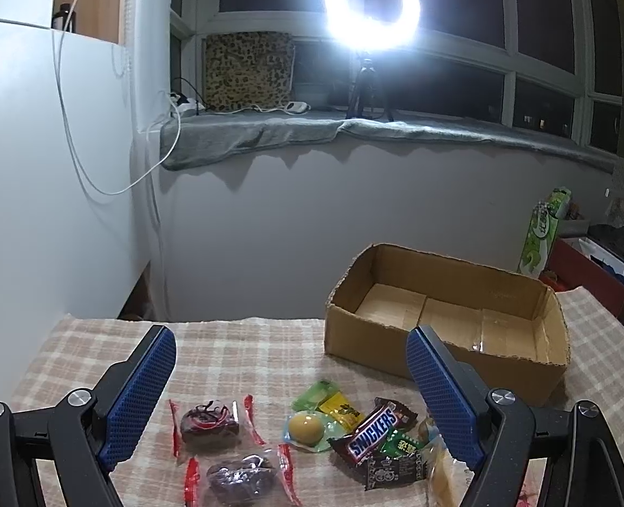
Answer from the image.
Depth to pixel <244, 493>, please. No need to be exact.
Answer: ~0.18 metres.
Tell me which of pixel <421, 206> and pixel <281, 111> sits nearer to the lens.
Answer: Pixel <421, 206>.
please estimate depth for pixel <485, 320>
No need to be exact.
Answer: ~0.38 metres.
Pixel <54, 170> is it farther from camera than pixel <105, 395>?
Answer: Yep.
